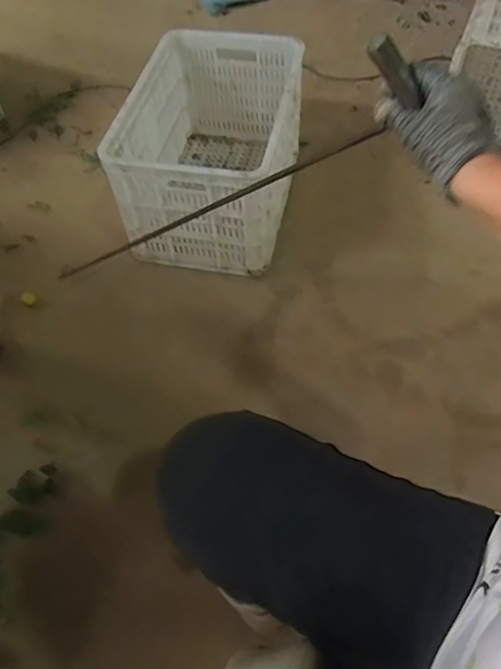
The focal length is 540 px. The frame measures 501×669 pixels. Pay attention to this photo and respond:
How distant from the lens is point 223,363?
113.8 centimetres

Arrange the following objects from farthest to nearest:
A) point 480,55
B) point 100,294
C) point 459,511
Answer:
point 480,55 → point 100,294 → point 459,511

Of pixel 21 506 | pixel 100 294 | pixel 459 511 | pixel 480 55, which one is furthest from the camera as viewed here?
pixel 480 55

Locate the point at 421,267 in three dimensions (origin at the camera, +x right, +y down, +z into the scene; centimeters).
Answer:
(39.5, -15.6, 124.2)

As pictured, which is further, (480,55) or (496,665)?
(480,55)

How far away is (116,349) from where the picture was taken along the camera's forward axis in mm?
1130

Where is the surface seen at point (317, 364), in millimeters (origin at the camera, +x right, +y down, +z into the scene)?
(142, 64, 1134)

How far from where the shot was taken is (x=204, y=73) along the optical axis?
1.399m

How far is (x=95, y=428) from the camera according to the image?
1098mm

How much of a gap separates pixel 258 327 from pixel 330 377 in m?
0.187

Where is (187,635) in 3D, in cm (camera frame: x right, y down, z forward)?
(-10.1, 48.0, 85.9)

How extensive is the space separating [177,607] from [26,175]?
3.917 ft

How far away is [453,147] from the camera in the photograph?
1.365 feet

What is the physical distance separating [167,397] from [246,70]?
860 millimetres

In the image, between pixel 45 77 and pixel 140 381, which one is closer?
pixel 140 381

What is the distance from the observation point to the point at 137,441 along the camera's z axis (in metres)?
1.102

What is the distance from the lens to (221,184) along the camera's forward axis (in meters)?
1.056

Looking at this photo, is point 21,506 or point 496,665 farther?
point 21,506

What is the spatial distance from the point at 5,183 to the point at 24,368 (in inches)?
24.68

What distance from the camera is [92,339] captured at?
114.6cm

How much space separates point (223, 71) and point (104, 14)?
0.926 m

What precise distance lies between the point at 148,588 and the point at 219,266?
2.283 feet

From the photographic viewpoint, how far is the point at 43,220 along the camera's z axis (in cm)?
139.2
